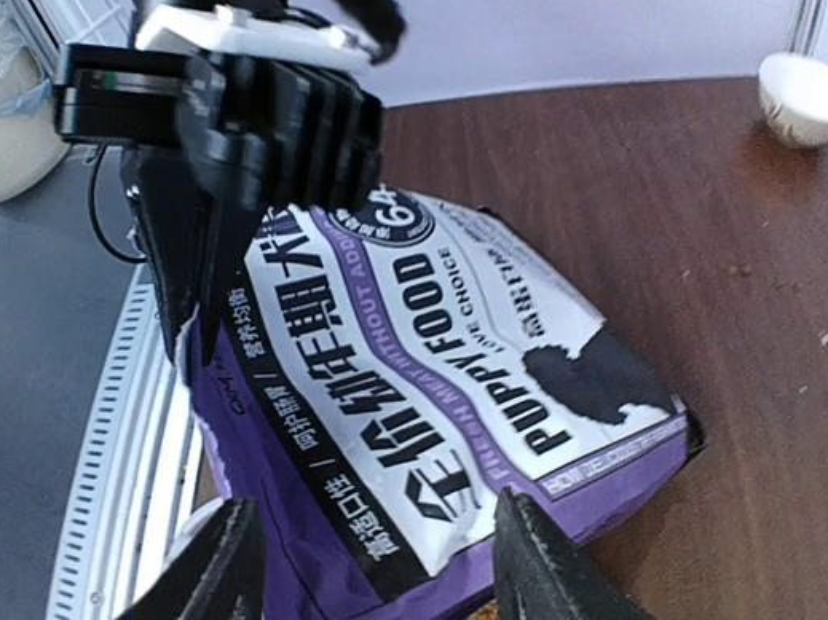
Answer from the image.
Aligning the TCP with the bag @ (409,368) requires a shift to the right.
Along where the gripper points, the separation between its tips and the bag @ (409,368) is 12.9 cm.
